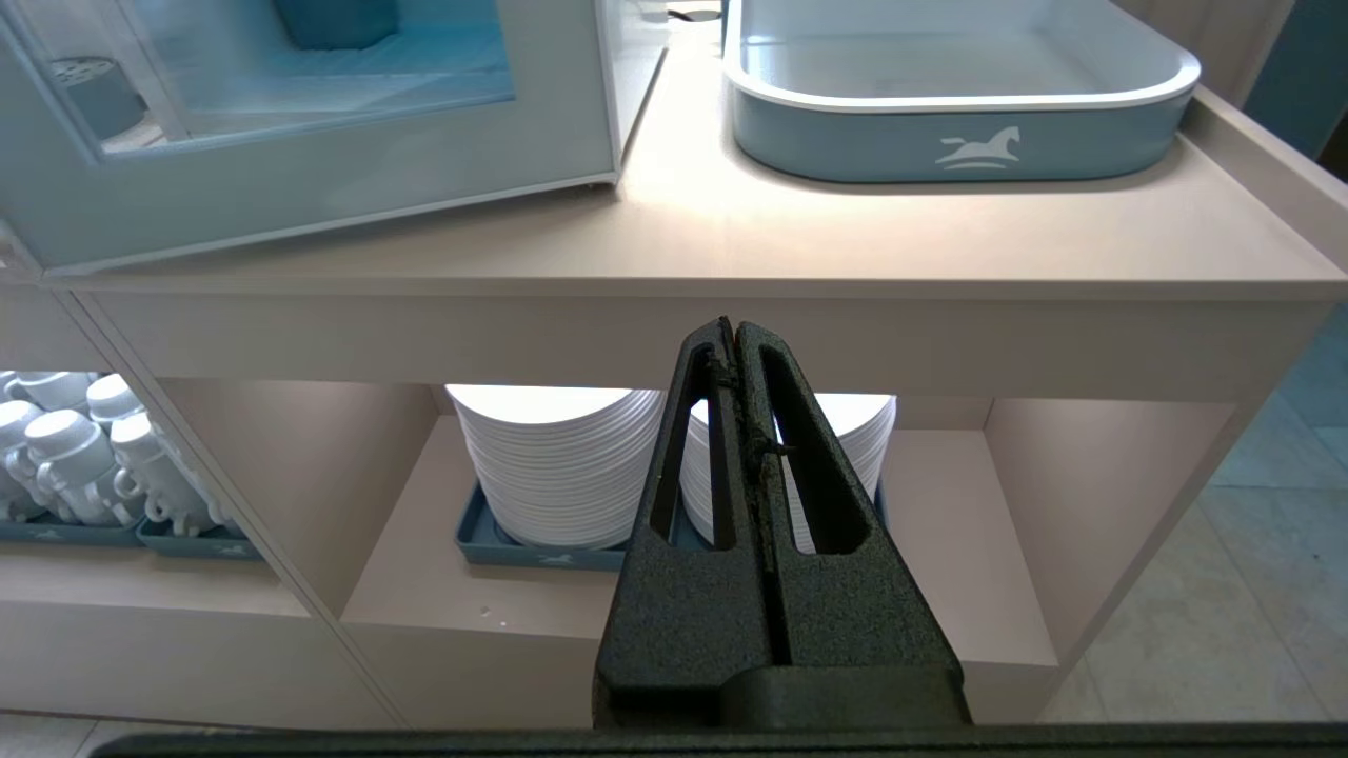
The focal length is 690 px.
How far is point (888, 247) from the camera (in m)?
0.431
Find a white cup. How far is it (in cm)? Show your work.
Position in the image: (147, 475)
Endpoints: (113, 427), (188, 536)
Size in the image = sqrt((188 - 113)^2 + (536 - 427)^2) = 132 px
Real size: about 16.2 cm
Distance = focal length * real size / size in the image = 690 * 16.2 / 132 = 84.7 cm
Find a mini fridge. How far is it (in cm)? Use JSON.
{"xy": [493, 117], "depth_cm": 46.2}
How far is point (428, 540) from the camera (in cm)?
88.0
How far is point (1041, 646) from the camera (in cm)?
74.3
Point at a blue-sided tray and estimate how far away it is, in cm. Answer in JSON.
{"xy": [217, 545], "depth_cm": 85.5}
